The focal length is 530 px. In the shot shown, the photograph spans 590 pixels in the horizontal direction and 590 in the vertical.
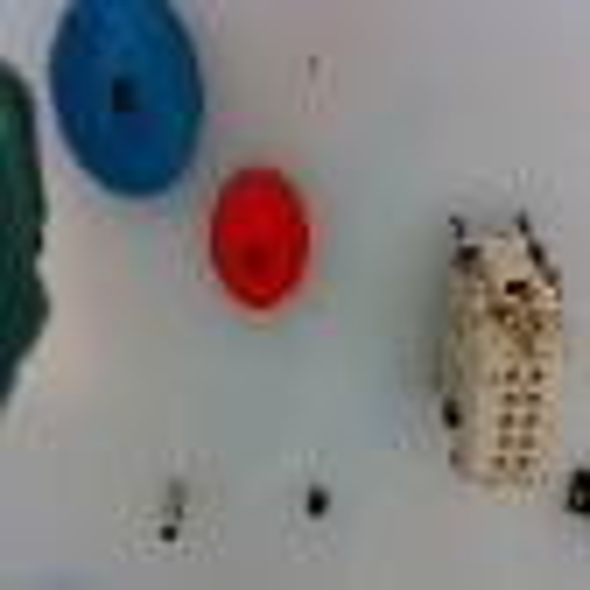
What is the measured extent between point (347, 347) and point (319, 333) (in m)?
0.02

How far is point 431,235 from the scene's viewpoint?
0.898 ft

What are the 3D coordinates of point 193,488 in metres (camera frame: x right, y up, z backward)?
(-0.071, -0.130, -0.341)

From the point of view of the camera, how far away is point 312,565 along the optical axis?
14.04 inches

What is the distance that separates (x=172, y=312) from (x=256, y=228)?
0.08 meters

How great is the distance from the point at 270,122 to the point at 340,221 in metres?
0.06

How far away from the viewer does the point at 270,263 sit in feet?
0.88

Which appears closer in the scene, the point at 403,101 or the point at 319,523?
the point at 403,101

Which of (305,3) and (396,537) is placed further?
(396,537)

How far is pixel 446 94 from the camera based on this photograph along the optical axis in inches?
9.60

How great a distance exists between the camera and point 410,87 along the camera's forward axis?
247 millimetres

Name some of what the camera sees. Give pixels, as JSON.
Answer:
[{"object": "blue gear", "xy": [129, 94]}, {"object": "red gear", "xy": [263, 235]}]

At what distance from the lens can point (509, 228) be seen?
0.875ft

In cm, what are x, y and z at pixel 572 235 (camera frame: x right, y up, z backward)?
(15.1, 3.4, -26.6)

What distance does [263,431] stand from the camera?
0.32 m

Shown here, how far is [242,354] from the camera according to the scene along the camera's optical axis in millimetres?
306

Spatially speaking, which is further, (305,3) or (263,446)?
(263,446)

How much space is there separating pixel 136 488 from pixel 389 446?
17.8 cm
